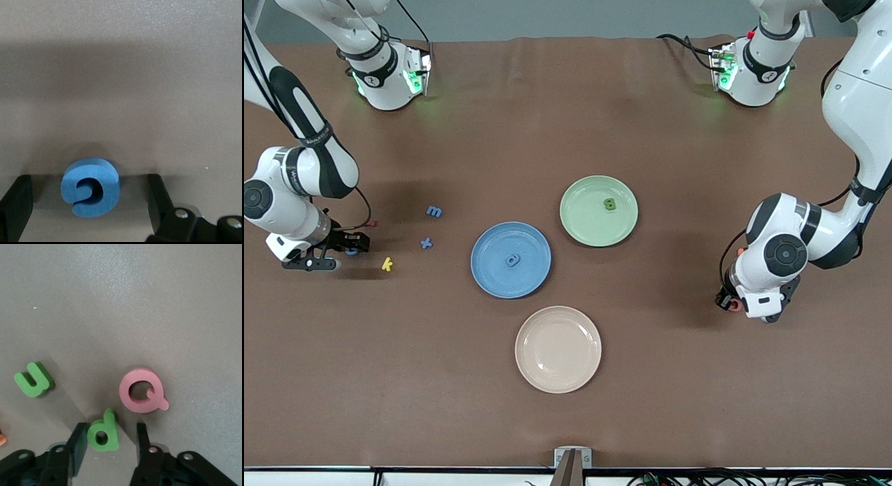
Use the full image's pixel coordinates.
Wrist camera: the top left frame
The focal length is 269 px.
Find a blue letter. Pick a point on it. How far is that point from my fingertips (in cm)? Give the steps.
Where the fingertips would meet: at (88, 185), depth ≈ 16.4 cm
Blue letter: at (90, 187), depth ≈ 14.3 cm
Forward = object depth - fingertip depth = 14.3 - 16.4 = -2.1 cm
Right of the fingertips ≈ 0.2 cm
Down from the fingertips ≈ -0.6 cm
Straight-line distance = sqrt(forward^2 + right^2 + down^2) = sqrt((-2.1)^2 + 0.2^2 + (-0.6)^2) = 2.2 cm
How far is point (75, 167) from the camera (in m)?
0.141
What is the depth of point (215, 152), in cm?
14.5
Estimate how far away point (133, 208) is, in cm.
15.2
